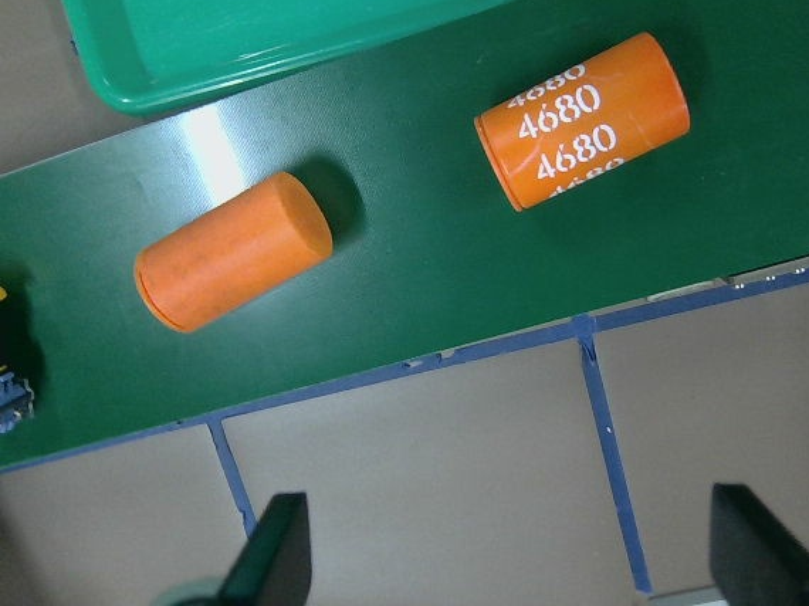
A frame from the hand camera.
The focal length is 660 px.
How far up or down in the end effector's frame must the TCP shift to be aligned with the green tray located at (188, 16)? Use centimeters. In the end effector's frame, the vertical correction needed to align with the green tray located at (188, 16) is 17.5 cm up.
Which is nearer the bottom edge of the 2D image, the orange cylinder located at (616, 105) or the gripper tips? The gripper tips are closer to the bottom edge than the orange cylinder located at (616, 105).
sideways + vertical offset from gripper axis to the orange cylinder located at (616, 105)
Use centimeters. It's 4.8 cm to the right and 10.8 cm up in the gripper's frame.
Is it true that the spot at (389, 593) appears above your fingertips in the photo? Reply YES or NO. NO.
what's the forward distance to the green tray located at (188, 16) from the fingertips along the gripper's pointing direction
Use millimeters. Around 236 mm to go.
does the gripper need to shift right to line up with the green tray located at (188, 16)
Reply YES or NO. NO.
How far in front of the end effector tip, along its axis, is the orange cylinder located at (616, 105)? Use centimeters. 10.4 cm from the fingertips.
